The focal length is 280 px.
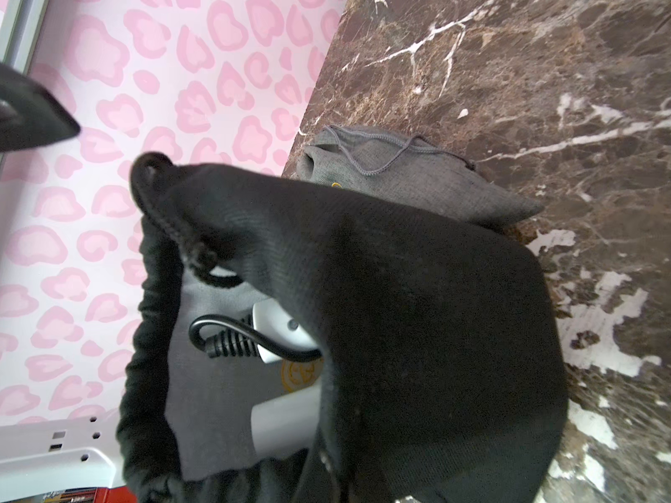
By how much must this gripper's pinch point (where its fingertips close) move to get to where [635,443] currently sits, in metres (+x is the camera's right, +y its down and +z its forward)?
(0.156, 0.043, 0.051)

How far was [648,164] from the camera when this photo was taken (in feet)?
0.553

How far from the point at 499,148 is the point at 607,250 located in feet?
0.363

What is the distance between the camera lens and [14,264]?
1.535 ft

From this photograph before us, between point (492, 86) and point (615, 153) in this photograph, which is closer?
point (615, 153)

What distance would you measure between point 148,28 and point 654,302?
2.259 feet

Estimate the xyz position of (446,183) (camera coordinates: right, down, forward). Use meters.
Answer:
(0.077, -0.044, 0.197)

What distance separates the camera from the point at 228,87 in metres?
0.553

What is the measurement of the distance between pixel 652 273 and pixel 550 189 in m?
0.076

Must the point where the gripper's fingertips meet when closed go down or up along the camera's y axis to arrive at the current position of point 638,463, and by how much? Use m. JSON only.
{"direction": "down", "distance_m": 0.052}

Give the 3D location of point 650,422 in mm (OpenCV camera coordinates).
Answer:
(164, 83, 144)

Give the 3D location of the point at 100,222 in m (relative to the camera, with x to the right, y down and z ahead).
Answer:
(-0.425, -0.049, 0.513)

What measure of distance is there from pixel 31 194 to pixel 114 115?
0.174m

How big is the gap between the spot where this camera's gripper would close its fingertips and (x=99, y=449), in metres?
0.342

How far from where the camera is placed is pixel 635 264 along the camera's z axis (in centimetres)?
16.2

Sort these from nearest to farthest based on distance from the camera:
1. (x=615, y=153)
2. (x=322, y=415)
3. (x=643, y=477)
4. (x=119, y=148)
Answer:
(x=322, y=415)
(x=643, y=477)
(x=615, y=153)
(x=119, y=148)

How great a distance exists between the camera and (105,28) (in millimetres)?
445

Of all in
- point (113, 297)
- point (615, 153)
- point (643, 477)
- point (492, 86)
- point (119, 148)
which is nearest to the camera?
point (643, 477)

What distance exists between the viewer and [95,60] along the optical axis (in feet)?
1.475

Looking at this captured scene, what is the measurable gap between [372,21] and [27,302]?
73.1 centimetres

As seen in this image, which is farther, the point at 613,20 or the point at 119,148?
the point at 119,148

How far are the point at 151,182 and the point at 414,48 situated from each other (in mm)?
384

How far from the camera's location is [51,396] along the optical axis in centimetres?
54.6

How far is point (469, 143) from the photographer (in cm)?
26.6

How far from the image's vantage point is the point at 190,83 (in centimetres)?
52.0

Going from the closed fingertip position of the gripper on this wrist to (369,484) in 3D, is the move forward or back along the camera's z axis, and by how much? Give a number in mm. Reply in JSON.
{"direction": "back", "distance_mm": 35}
